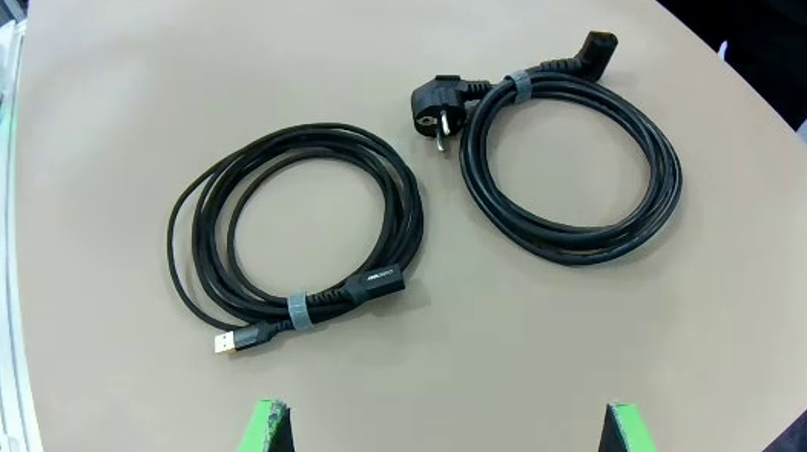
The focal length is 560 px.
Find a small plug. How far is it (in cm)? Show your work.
Pixel: (375, 284)
Opposite edges: (344, 293), (402, 273)
Apparent size = sqrt((402 - 344)^2 + (293 - 273)^2) = 61 px
Physical size ≈ 3.4 cm
Distance from the camera = focal length * physical size / apparent size = 560 * 3.4 / 61 = 31.2 cm
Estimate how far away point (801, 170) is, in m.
0.352
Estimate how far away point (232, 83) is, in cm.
42.7
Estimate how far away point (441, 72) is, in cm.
41.2
